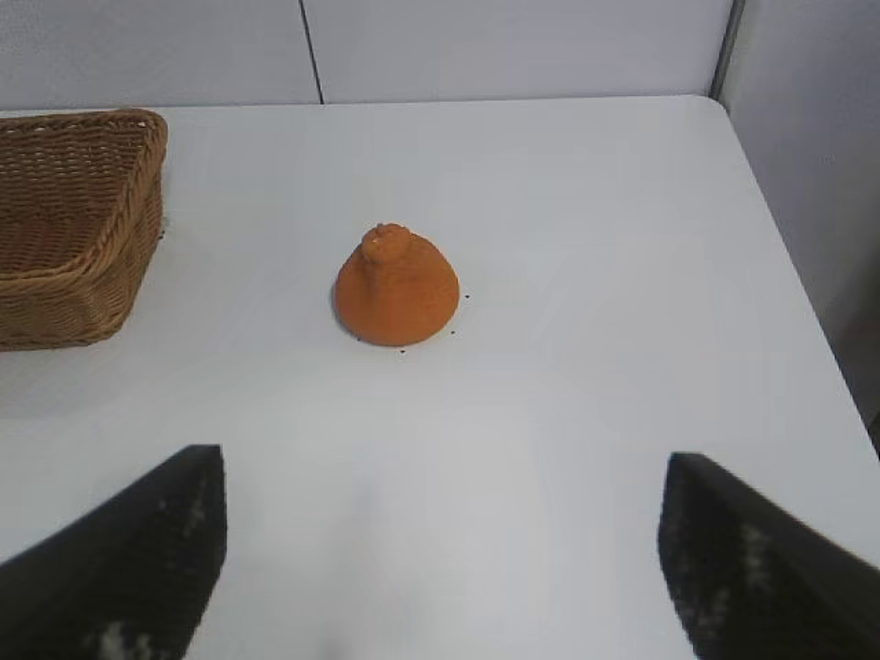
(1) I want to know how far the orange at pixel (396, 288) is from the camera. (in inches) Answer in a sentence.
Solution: The orange at pixel (396, 288) lies at roughly 21.4 inches from the camera.
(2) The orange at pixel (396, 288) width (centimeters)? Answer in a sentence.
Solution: Measured across, the orange at pixel (396, 288) comes to 9.5 centimeters.
